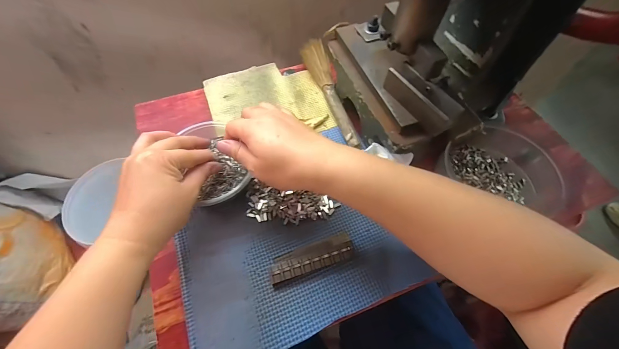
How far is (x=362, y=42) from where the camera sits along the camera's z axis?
0.371 metres

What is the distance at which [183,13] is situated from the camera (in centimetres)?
52.8

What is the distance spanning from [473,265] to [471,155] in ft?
0.678

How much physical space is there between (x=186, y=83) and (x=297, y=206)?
510 millimetres

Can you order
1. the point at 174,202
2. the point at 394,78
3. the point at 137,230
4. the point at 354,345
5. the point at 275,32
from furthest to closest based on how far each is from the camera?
1. the point at 275,32
2. the point at 354,345
3. the point at 394,78
4. the point at 174,202
5. the point at 137,230

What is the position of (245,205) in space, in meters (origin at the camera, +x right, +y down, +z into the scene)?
(-0.080, 0.038, 0.328)

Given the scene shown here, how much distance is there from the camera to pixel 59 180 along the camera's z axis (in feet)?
2.812

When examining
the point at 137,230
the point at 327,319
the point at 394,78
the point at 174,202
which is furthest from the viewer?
the point at 394,78

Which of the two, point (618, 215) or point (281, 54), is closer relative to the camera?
point (281, 54)

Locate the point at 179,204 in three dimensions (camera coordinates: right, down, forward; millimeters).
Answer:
(-121, 28, 242)

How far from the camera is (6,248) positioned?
1.913ft

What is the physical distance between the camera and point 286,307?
10.80 inches

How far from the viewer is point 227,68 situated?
637 millimetres

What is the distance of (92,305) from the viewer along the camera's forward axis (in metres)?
0.188

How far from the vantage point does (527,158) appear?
1.219 ft

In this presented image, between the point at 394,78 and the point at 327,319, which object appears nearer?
the point at 327,319

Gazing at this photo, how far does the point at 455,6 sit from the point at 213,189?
1.241ft

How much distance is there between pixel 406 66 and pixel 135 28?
53.1 centimetres

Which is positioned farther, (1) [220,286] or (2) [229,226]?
(2) [229,226]

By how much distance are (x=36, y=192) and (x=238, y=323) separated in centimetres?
93.5

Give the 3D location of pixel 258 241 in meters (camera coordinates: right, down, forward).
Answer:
(-0.060, 0.079, 0.308)

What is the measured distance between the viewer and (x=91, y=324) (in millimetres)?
186

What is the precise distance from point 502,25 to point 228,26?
0.499 metres
